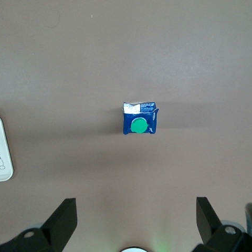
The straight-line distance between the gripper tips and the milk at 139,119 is 0.264 m.
